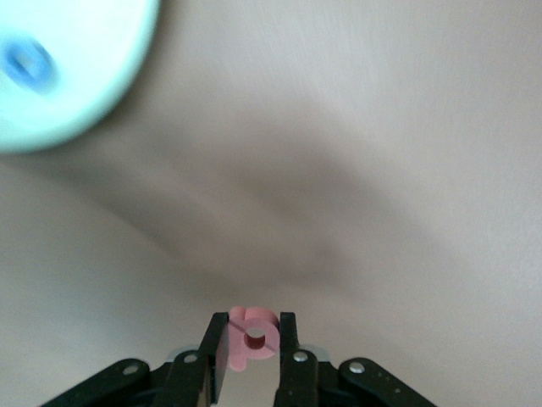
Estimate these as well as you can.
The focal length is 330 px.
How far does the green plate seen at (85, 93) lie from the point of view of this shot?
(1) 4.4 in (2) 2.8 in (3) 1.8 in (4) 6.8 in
4
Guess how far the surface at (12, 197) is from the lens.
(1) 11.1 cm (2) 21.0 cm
2
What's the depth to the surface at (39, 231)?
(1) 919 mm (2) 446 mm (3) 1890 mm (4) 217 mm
4
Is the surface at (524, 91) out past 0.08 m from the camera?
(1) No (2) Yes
2
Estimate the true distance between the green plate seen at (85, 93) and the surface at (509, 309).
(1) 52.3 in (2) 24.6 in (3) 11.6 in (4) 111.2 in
3
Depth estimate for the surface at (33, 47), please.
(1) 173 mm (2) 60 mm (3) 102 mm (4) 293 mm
1
